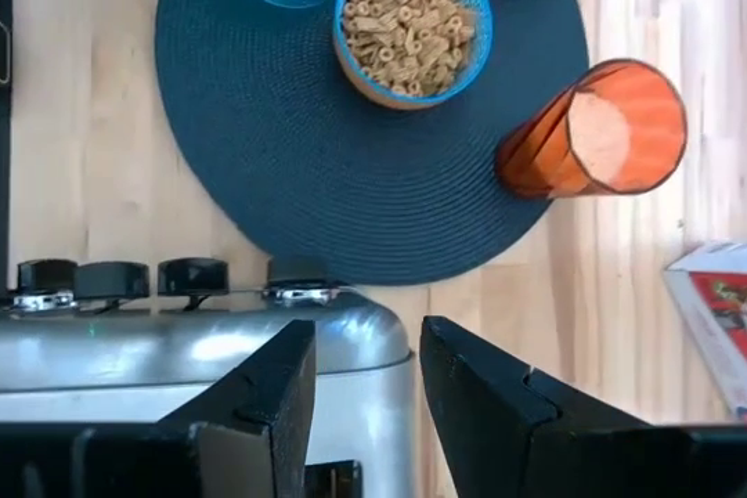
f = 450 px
Question: From which side should air be blown at the orange cup to move it away from the photo's middle, right or left?
Answer: Left

Question: Scanning sideways across the image, starting from which edge, left or right, would the box near (720,278) turn up sooner?
Answer: Right

